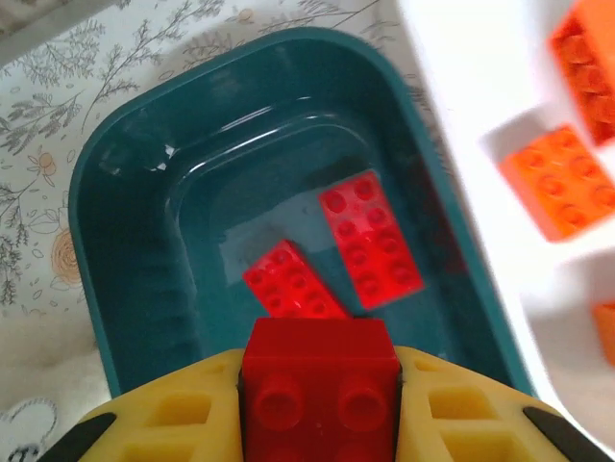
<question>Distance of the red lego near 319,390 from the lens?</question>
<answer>It's roughly 7.3 cm from the lens.</answer>
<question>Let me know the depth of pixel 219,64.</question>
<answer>Its depth is about 16.4 cm.</answer>
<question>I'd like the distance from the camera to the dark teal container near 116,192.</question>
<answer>The dark teal container near 116,192 sits about 19.3 cm away.</answer>
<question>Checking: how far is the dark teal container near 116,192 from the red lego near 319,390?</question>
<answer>Around 16.6 cm.</answer>
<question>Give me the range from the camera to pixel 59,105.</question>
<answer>Approximately 26.2 cm.</answer>
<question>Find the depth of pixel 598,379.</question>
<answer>Depth: 18.1 cm.</answer>
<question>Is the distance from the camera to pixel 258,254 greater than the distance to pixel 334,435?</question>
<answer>Yes</answer>
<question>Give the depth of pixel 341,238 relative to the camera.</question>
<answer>Roughly 19.1 cm.</answer>
